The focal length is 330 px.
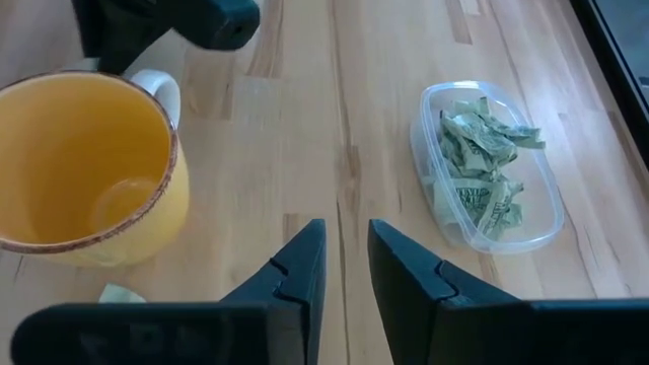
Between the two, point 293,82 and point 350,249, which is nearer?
point 350,249

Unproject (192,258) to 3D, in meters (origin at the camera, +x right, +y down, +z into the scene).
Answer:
(-0.091, 0.054, 0.230)

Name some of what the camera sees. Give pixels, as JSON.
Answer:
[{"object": "clear rounded plastic tub", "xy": [542, 201]}]

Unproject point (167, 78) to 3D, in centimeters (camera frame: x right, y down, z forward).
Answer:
(-9.0, -6.0, 19.3)

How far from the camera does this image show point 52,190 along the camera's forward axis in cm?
18.0

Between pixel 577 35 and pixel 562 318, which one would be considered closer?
pixel 562 318

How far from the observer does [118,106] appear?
16.7 centimetres

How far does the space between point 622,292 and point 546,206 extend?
0.123 metres

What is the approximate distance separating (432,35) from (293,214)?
0.266 metres

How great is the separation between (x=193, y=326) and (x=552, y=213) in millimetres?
297

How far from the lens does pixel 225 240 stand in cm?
23.9

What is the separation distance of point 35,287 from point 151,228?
0.120 m

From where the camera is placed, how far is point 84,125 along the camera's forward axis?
17.5cm

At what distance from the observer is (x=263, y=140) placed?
27.6cm

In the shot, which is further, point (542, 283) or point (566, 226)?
point (566, 226)

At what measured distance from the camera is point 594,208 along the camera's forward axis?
1.066ft

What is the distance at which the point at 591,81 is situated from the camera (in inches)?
15.79

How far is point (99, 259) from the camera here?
0.476 ft
